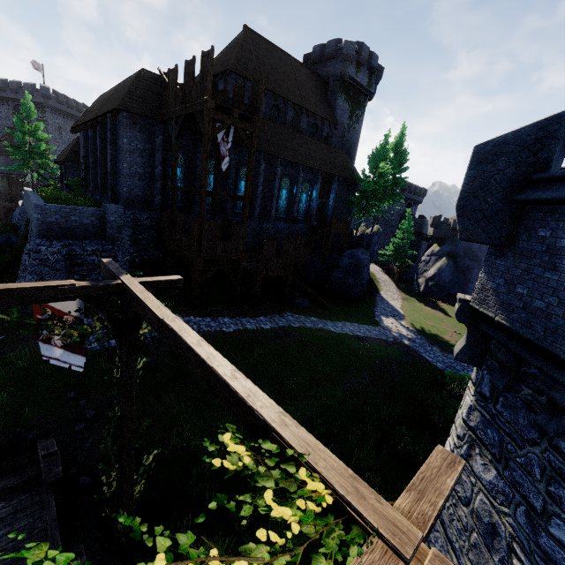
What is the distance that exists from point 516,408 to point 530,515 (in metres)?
1.59

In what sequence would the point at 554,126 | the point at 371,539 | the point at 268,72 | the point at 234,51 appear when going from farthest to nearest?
1. the point at 268,72
2. the point at 234,51
3. the point at 554,126
4. the point at 371,539

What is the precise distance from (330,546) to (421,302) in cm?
4032

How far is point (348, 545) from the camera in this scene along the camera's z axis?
29.1 ft

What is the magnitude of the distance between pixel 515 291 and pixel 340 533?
4.96m

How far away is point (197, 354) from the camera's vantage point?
3.68 meters

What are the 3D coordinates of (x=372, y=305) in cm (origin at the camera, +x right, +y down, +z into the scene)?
(1074, 267, 3353)

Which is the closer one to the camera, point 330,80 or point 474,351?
point 474,351

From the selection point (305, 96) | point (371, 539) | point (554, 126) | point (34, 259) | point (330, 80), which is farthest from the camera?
point (330, 80)

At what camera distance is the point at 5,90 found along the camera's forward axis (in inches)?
2005

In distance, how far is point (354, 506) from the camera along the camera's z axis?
6.74 feet

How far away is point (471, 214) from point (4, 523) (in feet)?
38.4

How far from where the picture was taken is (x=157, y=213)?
20359 millimetres

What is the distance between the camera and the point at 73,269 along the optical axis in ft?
54.9

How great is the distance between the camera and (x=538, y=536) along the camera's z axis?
4.38 m

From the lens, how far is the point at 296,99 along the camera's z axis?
96.0 ft

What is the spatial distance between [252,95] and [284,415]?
18174 mm

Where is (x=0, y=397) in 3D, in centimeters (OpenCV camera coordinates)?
(-951, 388, 952)

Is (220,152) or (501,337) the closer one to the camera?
(501,337)

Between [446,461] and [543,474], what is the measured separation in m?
3.43

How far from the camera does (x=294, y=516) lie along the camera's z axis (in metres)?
1.99

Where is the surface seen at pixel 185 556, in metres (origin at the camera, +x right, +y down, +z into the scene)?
(-0.55, 1.55, 1.59)

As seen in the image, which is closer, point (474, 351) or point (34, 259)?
point (474, 351)
